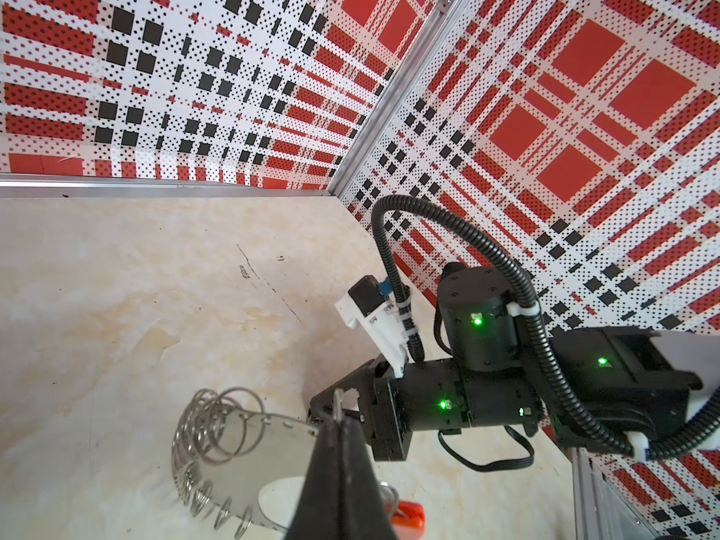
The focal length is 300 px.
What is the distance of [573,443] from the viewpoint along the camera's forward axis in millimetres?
226

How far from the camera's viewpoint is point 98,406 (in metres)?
0.23

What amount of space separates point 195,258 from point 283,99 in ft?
1.03

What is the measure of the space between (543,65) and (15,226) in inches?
30.82

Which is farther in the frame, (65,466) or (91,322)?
(91,322)

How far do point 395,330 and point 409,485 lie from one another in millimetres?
192

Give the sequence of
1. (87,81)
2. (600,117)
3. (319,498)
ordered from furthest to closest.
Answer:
(600,117)
(87,81)
(319,498)

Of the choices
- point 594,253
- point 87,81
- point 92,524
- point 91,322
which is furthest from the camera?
point 594,253

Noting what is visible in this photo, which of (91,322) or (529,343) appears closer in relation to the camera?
(529,343)

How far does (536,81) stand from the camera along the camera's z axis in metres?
0.57

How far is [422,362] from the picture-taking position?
282 millimetres

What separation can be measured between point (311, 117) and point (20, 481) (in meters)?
0.59

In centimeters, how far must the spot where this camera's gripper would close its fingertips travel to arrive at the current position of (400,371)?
19.1

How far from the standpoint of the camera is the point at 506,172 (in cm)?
62.2

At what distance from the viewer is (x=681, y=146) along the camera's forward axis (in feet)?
1.64

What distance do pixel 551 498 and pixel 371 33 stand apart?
2.544 ft

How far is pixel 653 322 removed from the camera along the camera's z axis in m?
0.56

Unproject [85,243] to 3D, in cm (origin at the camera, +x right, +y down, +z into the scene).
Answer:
(-29.2, -2.7, 30.1)

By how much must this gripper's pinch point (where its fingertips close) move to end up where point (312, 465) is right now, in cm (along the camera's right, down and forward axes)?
(-0.4, -0.6, -2.1)

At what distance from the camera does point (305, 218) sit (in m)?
0.60

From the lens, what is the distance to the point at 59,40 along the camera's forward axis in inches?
11.09

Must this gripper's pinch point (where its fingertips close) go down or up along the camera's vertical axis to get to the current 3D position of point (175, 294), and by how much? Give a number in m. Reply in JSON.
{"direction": "up", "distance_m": 0.024}

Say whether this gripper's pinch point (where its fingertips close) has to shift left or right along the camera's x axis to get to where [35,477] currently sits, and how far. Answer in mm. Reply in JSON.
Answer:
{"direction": "left", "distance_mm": 205}

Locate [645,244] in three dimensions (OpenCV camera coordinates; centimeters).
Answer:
(47.5, -4.0, 54.2)

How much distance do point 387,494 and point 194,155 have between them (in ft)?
1.70

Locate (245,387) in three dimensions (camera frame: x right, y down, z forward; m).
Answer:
(-0.119, 0.114, 0.307)
